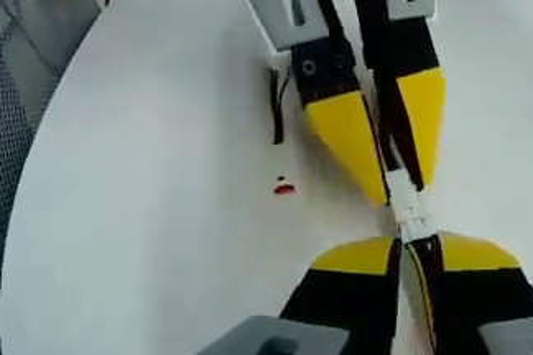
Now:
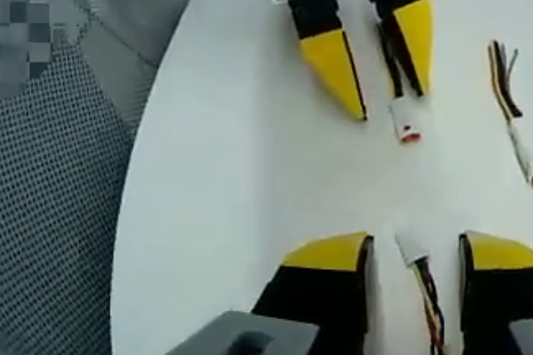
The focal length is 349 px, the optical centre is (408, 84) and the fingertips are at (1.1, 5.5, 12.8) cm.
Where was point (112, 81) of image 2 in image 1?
[22, 84]
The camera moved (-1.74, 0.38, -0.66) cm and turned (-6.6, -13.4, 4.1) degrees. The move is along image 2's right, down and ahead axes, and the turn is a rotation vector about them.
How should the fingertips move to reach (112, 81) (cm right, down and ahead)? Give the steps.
In image 1: (22, 84)
Lens distortion: too large to triangulate
Depth ≈ 19.8 cm
Right of the camera ≈ -22.9 cm
Down from the camera ≈ -0.2 cm
Offset = (right, down, depth) − fingertips = (-22.9, -0.2, 19.8) − (1.1, 5.5, 12.8) = (-24.0, -5.7, 7.0) cm
Would closing now pinch that exact spot? no
